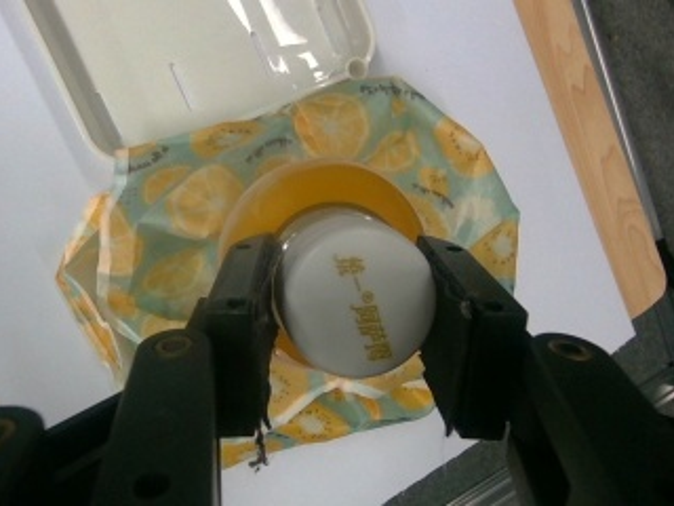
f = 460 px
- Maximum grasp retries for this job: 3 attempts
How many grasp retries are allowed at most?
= 3 attempts
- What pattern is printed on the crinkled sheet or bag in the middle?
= It has yellow-orange citrus slices and other fruit on a pale blue-green background.
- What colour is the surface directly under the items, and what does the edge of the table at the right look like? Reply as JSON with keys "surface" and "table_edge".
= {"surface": "white", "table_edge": "light wood"}
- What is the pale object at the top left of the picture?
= It looks like a shallow, off-white plastic tray or container lid with rounded corners.
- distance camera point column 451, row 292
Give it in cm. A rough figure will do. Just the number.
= 9
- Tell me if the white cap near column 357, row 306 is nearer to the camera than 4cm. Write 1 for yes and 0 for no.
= 0
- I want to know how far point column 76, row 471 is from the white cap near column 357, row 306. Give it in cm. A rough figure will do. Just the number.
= 5
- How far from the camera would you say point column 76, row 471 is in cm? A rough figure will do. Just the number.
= 6
